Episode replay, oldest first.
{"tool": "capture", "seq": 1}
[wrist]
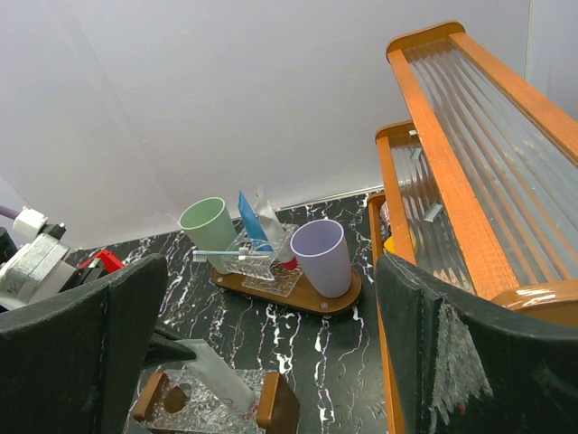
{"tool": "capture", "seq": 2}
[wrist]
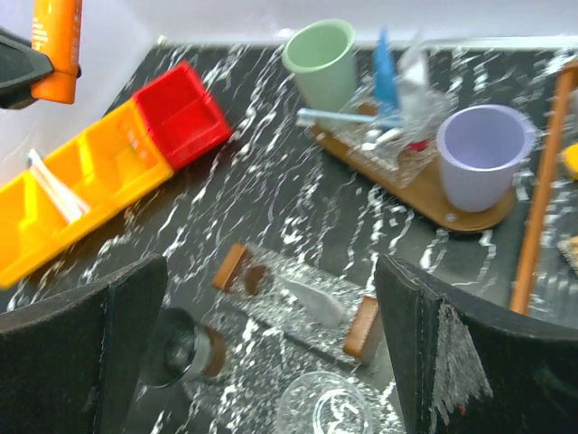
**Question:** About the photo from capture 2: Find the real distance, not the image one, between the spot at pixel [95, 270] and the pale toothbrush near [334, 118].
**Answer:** about 18.5 in

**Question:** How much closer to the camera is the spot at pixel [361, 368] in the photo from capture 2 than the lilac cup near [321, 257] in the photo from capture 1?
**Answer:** 3.2 in

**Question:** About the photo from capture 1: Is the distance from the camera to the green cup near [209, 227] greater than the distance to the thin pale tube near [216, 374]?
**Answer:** yes

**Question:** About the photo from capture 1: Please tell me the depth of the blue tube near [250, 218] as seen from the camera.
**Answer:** about 23.1 in

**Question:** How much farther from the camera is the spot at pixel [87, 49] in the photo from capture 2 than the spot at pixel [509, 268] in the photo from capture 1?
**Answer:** 23.5 in

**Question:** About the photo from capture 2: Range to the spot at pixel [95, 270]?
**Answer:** about 23.5 in

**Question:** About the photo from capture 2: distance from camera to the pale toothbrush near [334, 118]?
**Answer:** about 16.3 in

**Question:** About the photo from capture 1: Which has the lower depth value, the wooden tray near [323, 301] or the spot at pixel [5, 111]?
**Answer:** the wooden tray near [323, 301]

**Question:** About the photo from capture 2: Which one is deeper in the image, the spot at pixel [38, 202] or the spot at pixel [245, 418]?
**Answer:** the spot at pixel [38, 202]

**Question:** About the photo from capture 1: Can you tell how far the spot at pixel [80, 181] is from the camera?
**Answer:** about 35.1 in

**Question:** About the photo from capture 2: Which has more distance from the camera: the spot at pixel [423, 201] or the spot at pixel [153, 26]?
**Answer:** the spot at pixel [153, 26]

